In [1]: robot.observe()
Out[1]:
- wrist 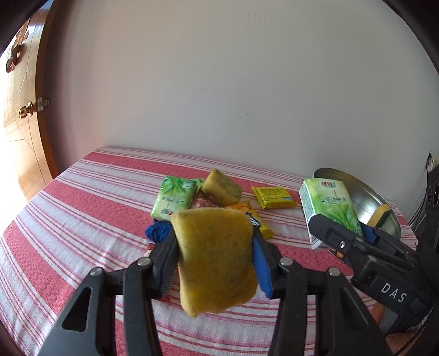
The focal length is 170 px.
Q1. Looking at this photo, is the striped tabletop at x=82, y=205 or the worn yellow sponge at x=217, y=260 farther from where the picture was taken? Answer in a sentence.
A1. It would be the striped tabletop.

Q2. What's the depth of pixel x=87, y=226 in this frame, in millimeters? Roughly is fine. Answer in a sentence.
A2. I'd estimate 214 mm.

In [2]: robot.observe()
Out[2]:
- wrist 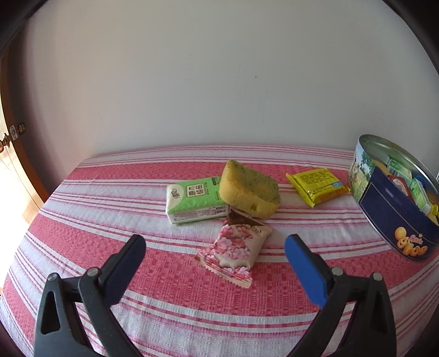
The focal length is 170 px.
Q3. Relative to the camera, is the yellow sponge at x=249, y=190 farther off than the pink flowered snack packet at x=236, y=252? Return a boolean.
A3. true

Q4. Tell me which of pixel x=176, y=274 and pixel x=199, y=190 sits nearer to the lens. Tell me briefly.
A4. Pixel x=176, y=274, I think.

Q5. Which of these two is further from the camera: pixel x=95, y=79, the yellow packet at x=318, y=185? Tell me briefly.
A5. Pixel x=95, y=79.

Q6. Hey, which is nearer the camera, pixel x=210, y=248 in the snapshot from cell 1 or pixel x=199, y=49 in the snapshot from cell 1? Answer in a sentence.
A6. Pixel x=210, y=248 in the snapshot from cell 1 is closer.

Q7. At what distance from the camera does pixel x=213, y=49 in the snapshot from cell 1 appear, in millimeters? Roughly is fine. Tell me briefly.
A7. 299 mm, roughly.

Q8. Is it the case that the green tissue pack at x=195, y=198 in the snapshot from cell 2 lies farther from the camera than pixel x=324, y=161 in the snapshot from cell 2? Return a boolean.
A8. false

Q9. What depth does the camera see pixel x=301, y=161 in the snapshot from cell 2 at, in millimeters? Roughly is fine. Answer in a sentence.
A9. Its depth is about 276 mm.

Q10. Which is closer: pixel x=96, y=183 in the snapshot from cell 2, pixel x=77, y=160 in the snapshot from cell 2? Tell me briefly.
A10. Pixel x=96, y=183 in the snapshot from cell 2, I think.

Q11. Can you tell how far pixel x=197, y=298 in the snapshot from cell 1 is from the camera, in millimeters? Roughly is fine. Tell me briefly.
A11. Somewhere near 89 mm.

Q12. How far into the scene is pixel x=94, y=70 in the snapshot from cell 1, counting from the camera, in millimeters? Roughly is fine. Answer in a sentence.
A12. The depth is 348 mm.

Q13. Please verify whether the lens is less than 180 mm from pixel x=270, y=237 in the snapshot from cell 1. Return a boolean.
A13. false

